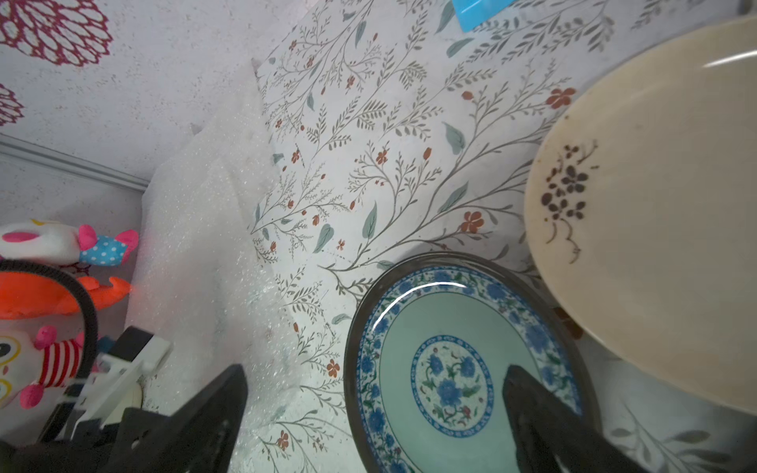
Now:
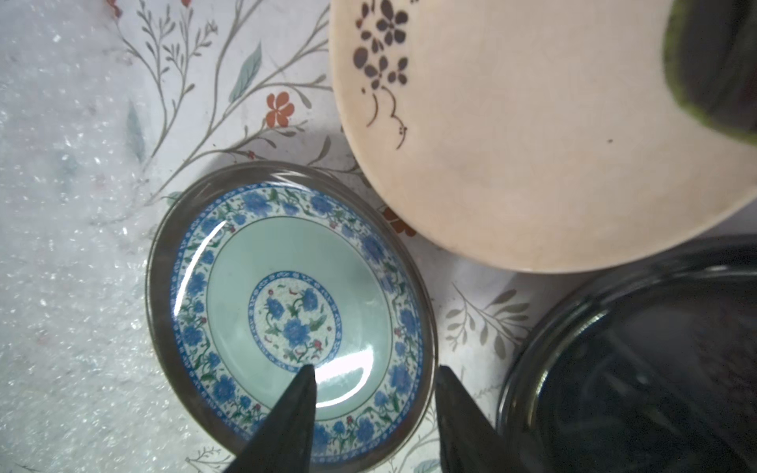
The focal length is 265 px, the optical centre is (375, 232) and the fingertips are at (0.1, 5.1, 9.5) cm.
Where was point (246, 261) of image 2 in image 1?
[423, 319]
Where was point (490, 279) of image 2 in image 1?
[671, 408]
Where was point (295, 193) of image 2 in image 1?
[476, 278]
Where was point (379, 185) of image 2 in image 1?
[553, 287]
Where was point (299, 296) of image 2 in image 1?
[459, 361]
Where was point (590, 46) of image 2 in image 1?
out of view
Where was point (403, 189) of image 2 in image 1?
[573, 293]
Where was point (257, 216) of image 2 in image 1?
[440, 288]
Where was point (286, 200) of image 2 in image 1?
[467, 282]
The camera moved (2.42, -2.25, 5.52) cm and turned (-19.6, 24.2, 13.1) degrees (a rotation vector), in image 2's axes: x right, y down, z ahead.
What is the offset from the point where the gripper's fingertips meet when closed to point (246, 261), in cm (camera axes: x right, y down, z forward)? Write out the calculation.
Same point in image 1: (423, 319)
Lens distortion: small
Corrected for the turn = (423, 319) rotated by (19.6, -24.2, -13.1) degrees = (317, 225)
Shift in x = 317 - 246 = 71 px
Pixels from centre = 317 - 375 = -58 px
Depth = (focal length * move right - pixels from centre * move ahead) / shift = (265 * 2.42 - (-58) * 5.52) / 71 = (641.3 - (-320.16)) / 71 = 961.46 / 71 = 13.5 cm
Right of the camera = (x - centre x) * depth / focal length = (246 - 375) * 13.5 / 265 = -6.6 cm
Down from the camera = (y - centre y) * depth / focal length = (261 - 232) * 13.5 / 265 = 1.5 cm
From the fingertips = (right, down, depth) - fingertips = (-6.6, 1.5, 13.5) - (0.1, 5.1, 9.5) = (-6.7, -3.6, 4.0) cm
Between the fingers? no
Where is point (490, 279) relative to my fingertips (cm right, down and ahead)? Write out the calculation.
Same point in image 1: (671, 408)
Lens distortion: small, but non-square pixels can throw off triangulation
Estimated depth: about 11.9 cm
Right of the camera = (x - centre x) * depth / focal length = (490 - 375) * 11.9 / 265 = 5.2 cm
Down from the camera = (y - centre y) * depth / focal length = (279 - 232) * 11.9 / 265 = 2.1 cm
From the fingertips = (right, down, depth) - fingertips = (5.2, 2.1, 11.9) - (0.1, 5.1, 9.5) = (5.1, -3.0, 2.4) cm
Between the fingers? no
